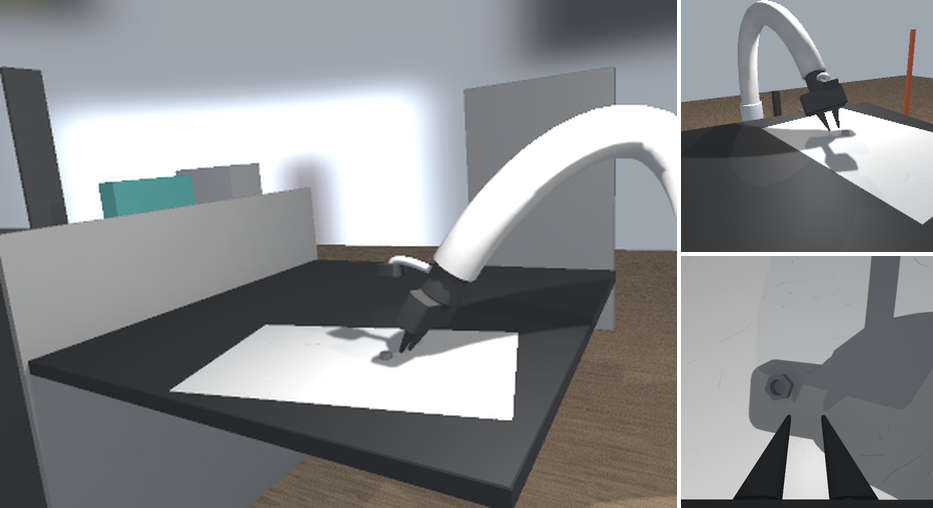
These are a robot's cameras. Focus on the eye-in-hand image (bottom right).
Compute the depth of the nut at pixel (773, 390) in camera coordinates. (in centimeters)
13.1 cm.
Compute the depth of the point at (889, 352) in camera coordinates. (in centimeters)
12.0 cm.
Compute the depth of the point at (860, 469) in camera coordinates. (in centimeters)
12.6 cm.
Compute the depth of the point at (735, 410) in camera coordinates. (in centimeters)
14.3 cm.
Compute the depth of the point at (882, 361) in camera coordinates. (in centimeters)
12.1 cm.
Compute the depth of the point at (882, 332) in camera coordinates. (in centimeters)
12.0 cm.
